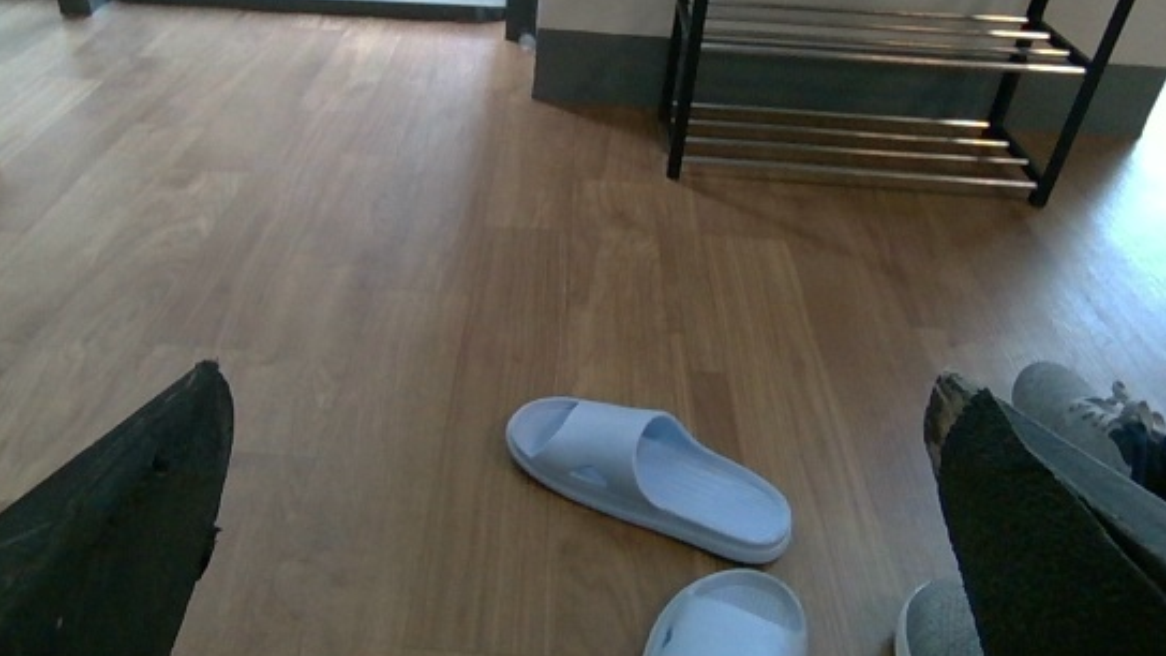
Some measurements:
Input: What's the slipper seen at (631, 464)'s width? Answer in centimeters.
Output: 8.6 centimeters.
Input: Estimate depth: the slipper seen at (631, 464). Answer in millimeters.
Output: 664 millimeters.
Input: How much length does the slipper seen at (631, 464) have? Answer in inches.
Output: 9.2 inches.
